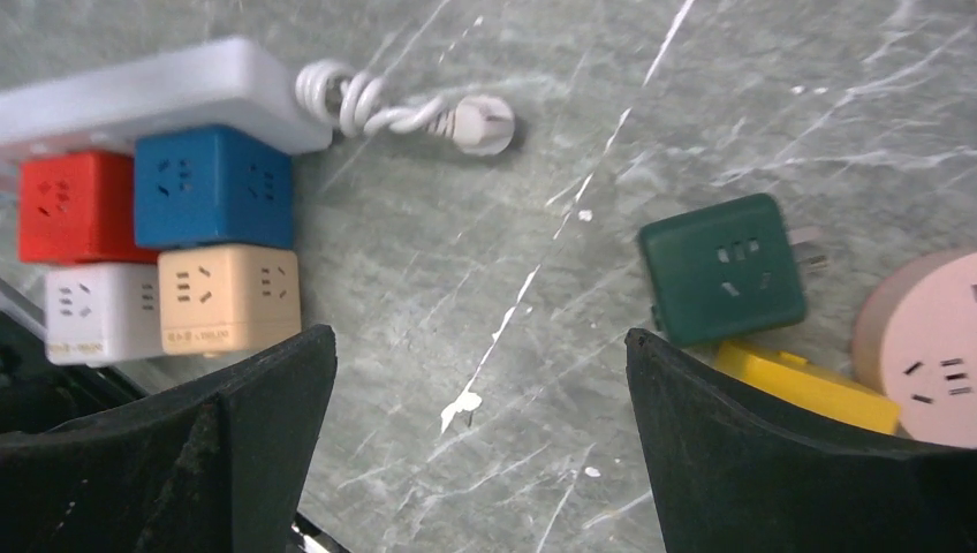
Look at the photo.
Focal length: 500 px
Question: I need the width of the green socket cube at (717, 252). Give it in mm. Leave out the unit.
Answer: 56

Question: Between the red cube at (76, 184) and the green socket cube at (717, 252), how far is it (mm)? Leave out the unit.
Answer: 336

Question: If I'm looking through this camera, how far away is the tan cube at (228, 285) (mm)? Leave out the unit.
Answer: 262

